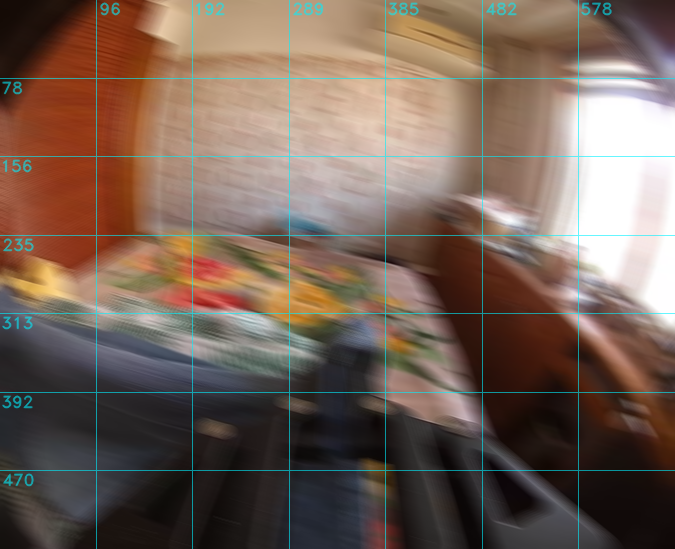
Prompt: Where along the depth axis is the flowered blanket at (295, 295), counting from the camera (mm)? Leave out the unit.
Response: 966

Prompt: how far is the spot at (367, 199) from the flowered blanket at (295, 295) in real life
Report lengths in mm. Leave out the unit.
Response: 1159

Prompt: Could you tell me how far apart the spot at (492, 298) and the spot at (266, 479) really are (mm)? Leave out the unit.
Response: 1404

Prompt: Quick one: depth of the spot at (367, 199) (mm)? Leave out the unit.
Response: 1830

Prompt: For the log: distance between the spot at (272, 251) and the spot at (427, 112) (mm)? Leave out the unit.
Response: 1494

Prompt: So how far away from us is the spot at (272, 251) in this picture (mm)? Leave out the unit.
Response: 1267

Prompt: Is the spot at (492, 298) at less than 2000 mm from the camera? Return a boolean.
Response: True

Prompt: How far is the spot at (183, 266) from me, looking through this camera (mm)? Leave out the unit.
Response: 963

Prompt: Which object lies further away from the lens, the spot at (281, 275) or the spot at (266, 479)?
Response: spot at (281, 275)

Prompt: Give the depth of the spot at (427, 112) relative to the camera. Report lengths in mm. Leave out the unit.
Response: 1521

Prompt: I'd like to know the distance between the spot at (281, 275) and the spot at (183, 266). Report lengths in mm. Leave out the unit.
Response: 423

